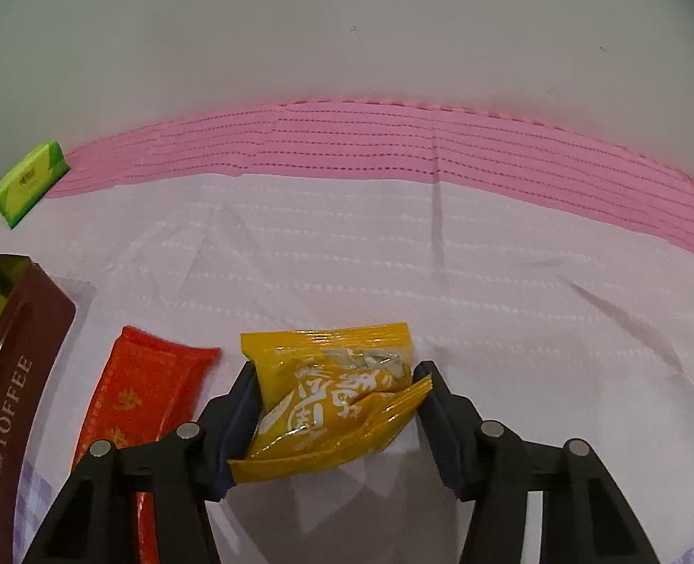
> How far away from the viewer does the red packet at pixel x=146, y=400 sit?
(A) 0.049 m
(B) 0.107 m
B
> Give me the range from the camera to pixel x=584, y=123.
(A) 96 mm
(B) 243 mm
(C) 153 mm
B
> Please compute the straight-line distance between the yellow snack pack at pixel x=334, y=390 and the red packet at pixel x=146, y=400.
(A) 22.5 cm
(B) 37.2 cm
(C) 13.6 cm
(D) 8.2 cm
D
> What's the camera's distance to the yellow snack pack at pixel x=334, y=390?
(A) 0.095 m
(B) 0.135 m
A
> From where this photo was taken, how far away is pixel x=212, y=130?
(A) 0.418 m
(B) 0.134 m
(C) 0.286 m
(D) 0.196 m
C
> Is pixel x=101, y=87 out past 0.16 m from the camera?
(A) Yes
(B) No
A
